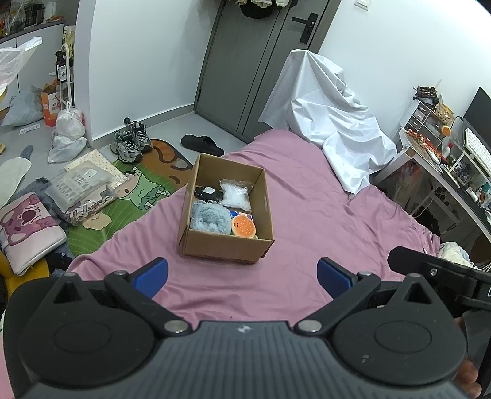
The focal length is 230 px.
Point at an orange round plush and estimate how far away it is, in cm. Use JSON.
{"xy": [243, 226], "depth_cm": 40.1}
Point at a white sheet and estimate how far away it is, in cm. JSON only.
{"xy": [331, 123], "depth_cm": 88.3}
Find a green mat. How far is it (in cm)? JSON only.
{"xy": [135, 196], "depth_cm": 95.9}
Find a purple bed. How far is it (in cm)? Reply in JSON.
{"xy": [322, 221], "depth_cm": 55.2}
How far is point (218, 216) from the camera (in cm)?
38.9
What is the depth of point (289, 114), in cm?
82.8
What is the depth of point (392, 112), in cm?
92.3
